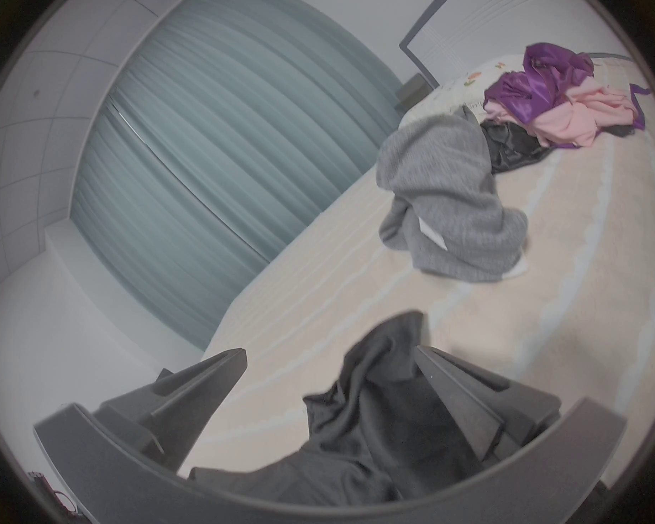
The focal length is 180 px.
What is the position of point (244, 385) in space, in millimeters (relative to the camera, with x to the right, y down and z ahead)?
(-156, 233, 290)

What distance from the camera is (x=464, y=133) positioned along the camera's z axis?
16.9cm

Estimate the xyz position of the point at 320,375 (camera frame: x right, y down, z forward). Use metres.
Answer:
(-0.008, 0.130, 0.191)

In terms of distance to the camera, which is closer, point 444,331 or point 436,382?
point 436,382

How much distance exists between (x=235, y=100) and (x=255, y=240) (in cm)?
106.4

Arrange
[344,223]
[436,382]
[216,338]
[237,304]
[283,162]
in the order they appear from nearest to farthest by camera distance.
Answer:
[436,382], [344,223], [216,338], [237,304], [283,162]

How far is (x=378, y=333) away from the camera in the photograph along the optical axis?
150 mm

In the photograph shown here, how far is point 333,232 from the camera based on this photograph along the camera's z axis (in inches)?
21.98

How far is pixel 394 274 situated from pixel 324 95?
1.379m

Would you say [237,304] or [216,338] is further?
[237,304]

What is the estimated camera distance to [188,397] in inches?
1.73

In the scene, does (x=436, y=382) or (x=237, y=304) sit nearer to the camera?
(x=436, y=382)

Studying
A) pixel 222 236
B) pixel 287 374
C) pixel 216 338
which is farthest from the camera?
pixel 222 236

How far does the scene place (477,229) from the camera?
11.3 cm

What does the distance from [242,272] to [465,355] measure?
63.80 inches

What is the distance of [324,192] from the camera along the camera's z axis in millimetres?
1272

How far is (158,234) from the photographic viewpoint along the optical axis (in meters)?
1.285

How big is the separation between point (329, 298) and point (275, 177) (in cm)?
117.3

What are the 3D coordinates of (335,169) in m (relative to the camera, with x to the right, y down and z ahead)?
(0.055, -0.645, 1.212)

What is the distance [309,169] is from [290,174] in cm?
13.8

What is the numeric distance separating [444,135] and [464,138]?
31mm

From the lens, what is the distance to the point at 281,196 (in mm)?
1263

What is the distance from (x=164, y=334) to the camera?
1.659m
